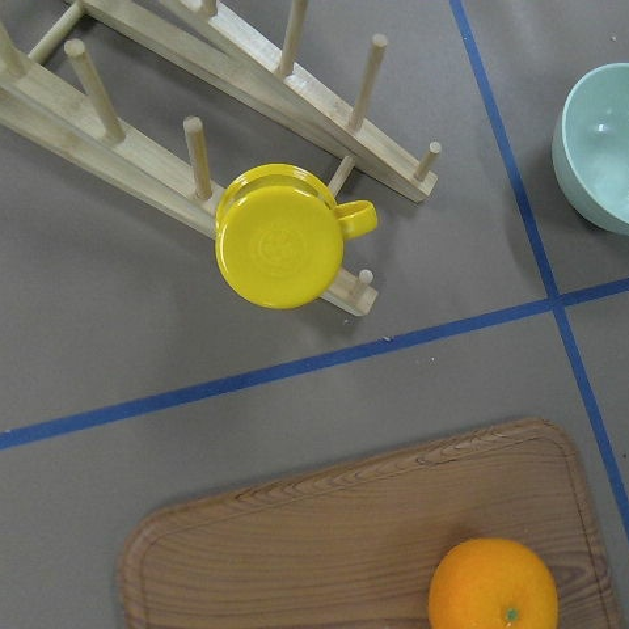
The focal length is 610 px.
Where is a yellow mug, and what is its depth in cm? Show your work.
Pixel: (285, 229)
Edges: (254, 303), (315, 177)
Size in the image = √((315 - 254)² + (303 - 177)²) = 140 px
True size ≈ 7.1 cm
Distance = focal length · true size / size in the image = 610 · 7.1 / 140 = 30.9 cm
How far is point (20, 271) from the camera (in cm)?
36.1
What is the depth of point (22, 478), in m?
0.34
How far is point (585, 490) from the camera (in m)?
0.40
